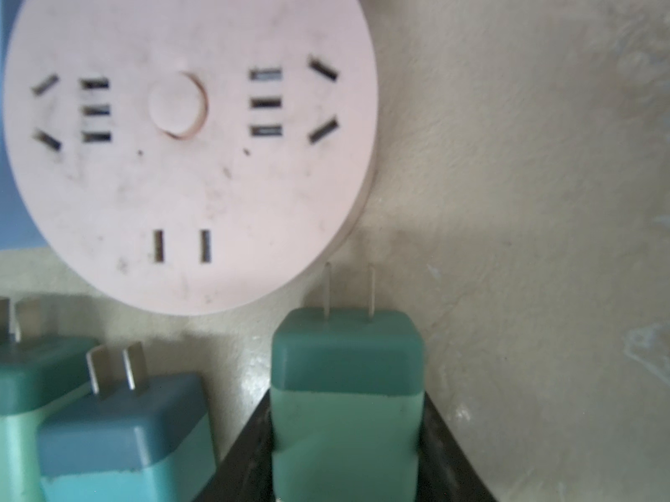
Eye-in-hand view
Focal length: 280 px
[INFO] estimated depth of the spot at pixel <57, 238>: 7.8cm
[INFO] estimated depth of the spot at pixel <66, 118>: 7.6cm
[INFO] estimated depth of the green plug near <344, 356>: 7.3cm
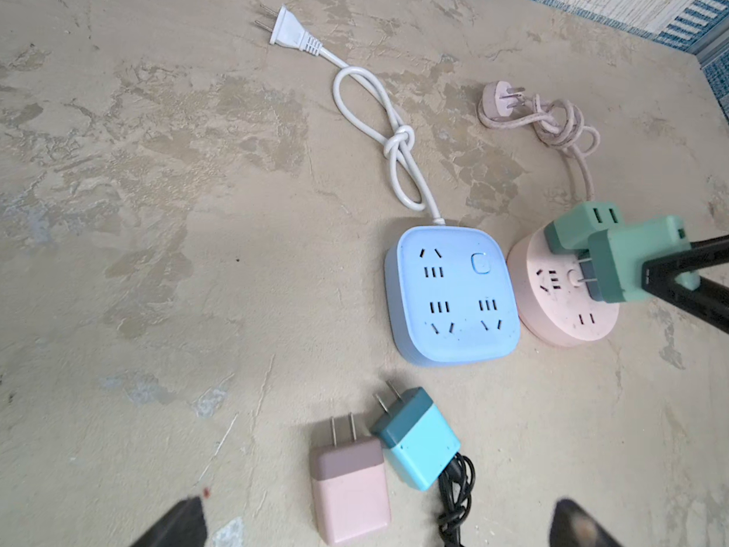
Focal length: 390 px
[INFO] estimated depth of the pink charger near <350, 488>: 23.2cm
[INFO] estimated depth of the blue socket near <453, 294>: 28.9cm
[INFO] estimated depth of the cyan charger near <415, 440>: 25.2cm
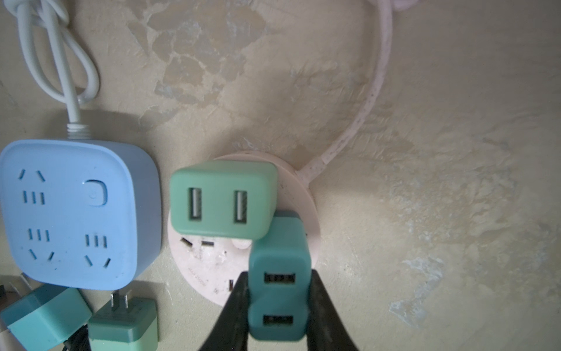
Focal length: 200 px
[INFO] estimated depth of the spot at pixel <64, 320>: 15.8cm
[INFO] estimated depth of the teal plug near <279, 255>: 7.7cm
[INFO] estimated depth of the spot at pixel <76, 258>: 13.6cm
